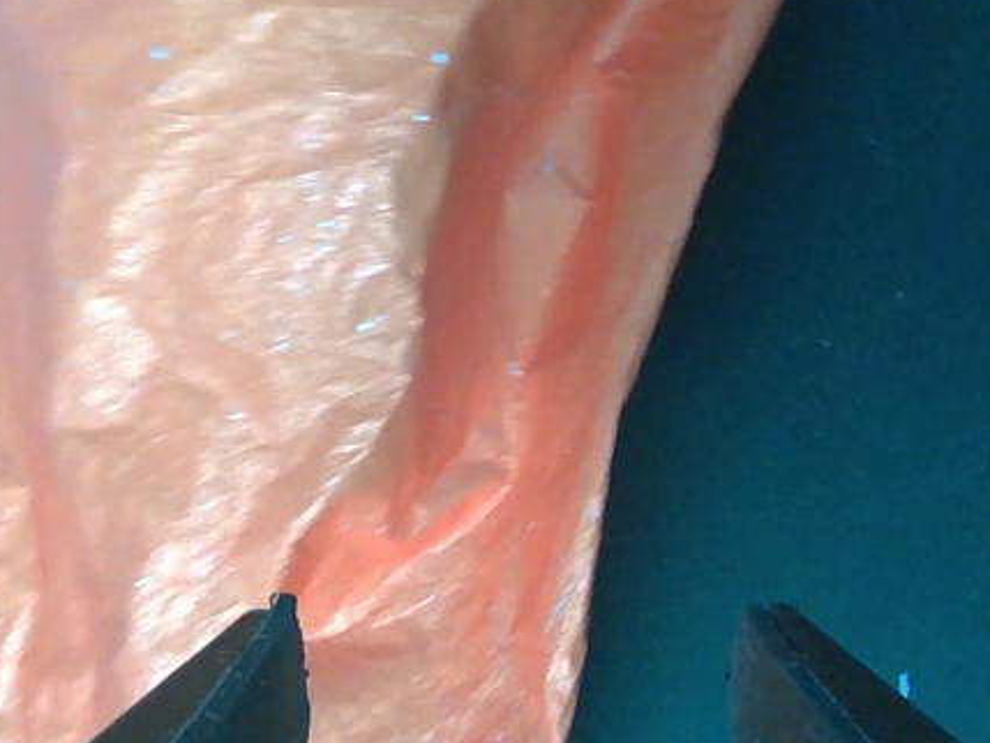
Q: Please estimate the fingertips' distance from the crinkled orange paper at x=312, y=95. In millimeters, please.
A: 95 millimeters.
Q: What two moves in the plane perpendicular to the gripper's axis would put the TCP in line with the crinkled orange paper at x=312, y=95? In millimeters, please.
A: Left: 33 millimeters; up: 43 millimeters.
